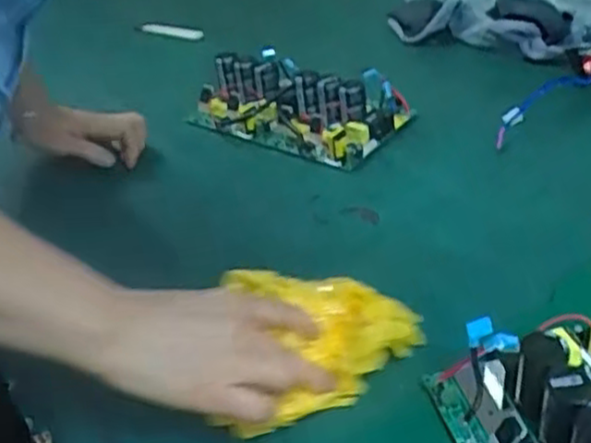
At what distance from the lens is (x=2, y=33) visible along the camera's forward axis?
0.543 meters

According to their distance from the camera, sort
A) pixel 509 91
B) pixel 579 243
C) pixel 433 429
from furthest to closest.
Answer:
1. pixel 509 91
2. pixel 579 243
3. pixel 433 429

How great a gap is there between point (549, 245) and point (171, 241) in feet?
1.472

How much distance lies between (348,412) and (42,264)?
0.222 m

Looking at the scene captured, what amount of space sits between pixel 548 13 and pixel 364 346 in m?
0.596

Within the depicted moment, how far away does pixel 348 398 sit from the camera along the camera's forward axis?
50.0 cm

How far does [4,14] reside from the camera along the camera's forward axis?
0.524m

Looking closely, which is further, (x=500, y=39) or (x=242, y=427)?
(x=500, y=39)

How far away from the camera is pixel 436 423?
1.546ft

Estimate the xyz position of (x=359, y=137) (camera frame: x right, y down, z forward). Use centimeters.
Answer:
(6.9, -8.9, 77.9)

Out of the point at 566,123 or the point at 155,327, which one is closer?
the point at 155,327

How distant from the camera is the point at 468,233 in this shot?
0.641m

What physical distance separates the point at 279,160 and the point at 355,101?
0.109 metres

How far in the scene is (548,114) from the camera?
2.562 ft

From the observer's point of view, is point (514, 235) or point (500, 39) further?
point (500, 39)

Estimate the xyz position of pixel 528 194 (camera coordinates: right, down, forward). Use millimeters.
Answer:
(216, -25, 669)

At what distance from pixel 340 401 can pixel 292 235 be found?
0.230 meters

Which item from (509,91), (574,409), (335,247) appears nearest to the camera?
(574,409)

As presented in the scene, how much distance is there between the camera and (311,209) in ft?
2.336

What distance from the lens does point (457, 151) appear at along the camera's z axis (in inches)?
30.10

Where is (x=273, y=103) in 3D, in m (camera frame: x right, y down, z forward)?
(-0.024, -0.133, 0.826)

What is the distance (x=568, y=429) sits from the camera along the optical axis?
405 millimetres

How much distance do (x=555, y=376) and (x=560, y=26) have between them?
61.8 cm
